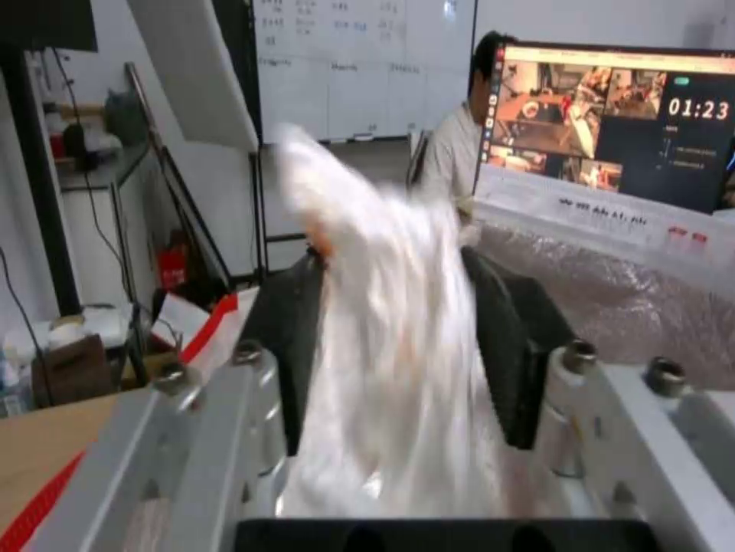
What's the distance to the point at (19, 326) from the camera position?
I'd estimate 36.9 in.
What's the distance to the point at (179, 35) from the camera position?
I'd estimate 54.7 in.
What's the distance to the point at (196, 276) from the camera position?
I'd estimate 105.9 in.
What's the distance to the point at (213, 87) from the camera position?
I'd estimate 56.5 in.
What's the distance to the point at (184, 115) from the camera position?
I'd estimate 66.6 in.
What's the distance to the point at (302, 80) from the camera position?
I'd estimate 100.1 in.
